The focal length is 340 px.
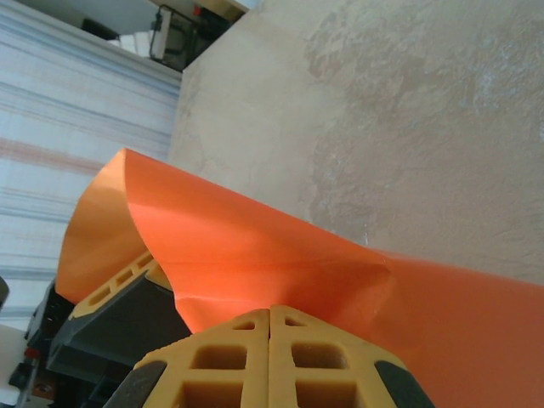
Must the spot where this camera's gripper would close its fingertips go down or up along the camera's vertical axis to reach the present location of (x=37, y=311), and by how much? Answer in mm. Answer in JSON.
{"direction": "down", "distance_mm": 24}

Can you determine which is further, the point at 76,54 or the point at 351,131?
the point at 76,54

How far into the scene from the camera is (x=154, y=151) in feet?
2.526

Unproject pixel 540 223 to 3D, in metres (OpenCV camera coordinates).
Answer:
(0.150, 0.012, 0.185)

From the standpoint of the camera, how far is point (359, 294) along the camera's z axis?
103mm

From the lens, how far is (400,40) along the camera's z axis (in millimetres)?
287

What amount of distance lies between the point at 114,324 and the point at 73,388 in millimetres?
50

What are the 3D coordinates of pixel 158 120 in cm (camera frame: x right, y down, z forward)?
(-26.0, -19.0, 77.7)

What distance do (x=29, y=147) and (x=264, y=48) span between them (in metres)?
0.492

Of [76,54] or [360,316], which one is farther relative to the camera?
[76,54]

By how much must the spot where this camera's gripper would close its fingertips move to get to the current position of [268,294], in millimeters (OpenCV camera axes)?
(-1, -5, 11)

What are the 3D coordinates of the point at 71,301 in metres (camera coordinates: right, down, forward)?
(-0.103, 0.052, 0.173)

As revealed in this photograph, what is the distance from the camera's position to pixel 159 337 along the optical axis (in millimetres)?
134

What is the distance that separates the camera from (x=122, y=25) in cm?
309.5

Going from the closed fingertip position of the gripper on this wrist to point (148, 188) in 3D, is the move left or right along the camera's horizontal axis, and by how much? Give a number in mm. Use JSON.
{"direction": "left", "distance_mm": 36}

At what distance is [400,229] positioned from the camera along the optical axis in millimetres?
253

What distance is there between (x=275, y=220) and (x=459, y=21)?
0.246 m

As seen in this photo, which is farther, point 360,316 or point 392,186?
point 392,186

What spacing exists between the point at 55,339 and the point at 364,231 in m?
0.223

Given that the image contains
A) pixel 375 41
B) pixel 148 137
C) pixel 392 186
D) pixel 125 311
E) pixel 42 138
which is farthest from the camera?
pixel 148 137

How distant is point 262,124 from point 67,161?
459 millimetres

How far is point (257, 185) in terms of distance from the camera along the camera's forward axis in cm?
42.9

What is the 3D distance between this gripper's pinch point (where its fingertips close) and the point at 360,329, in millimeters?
28

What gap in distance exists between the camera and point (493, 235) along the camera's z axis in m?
0.202

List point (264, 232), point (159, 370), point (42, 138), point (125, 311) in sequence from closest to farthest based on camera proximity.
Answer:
point (159, 370) < point (264, 232) < point (125, 311) < point (42, 138)

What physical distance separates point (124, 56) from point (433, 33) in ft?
2.177

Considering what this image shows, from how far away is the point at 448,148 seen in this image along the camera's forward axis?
0.773 ft
